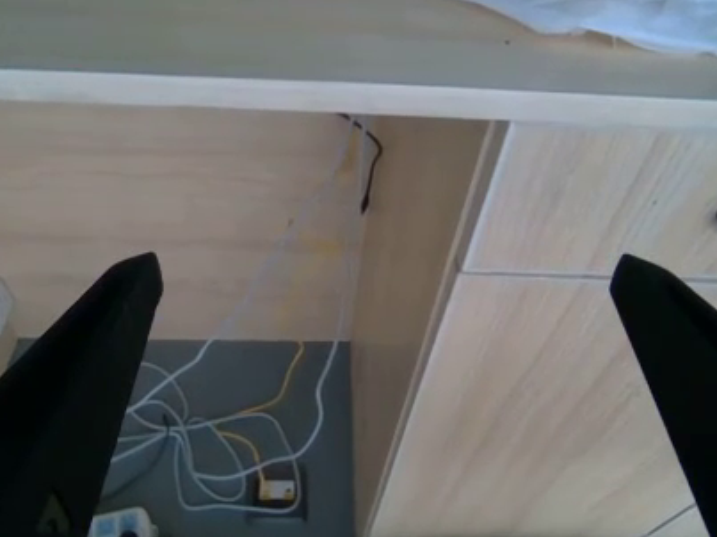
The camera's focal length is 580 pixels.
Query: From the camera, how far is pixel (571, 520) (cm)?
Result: 87.3 centimeters
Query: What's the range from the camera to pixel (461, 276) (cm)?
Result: 44.1 centimeters
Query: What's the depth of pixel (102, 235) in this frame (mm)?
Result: 1047 millimeters
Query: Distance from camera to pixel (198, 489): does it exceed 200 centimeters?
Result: no
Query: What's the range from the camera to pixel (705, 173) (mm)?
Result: 364 millimeters
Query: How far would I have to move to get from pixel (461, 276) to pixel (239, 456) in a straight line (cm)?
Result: 84.6 centimeters
